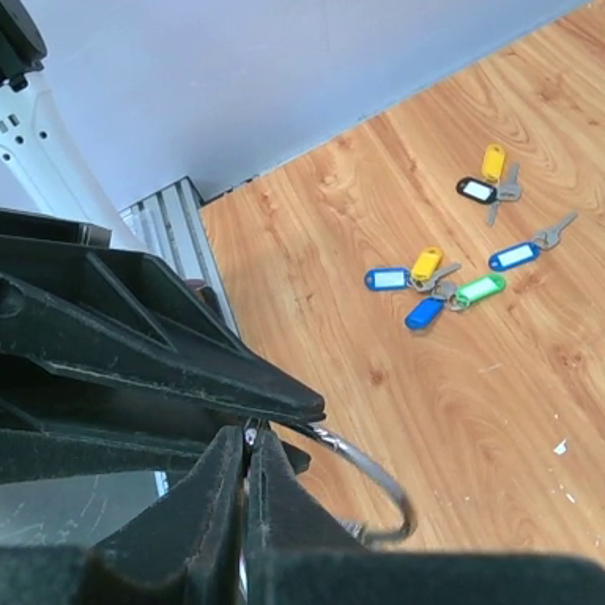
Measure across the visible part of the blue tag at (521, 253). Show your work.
Actual span ≈ 5.1 cm
Edges: (489, 265), (539, 247)
Apparent span = √((539 − 489)² + (265 − 247)²) = 53 px
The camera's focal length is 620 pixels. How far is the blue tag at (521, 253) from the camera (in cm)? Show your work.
Distance = focal length × actual span ÷ apparent span = 620 × 5.1 ÷ 53 = 59.7 cm
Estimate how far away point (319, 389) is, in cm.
61.3
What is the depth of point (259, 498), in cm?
9.9
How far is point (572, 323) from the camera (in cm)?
54.9
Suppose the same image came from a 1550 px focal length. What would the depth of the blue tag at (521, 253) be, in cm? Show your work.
Distance = focal length × actual span ÷ apparent span = 1550 × 5.1 ÷ 53 = 149.2 cm
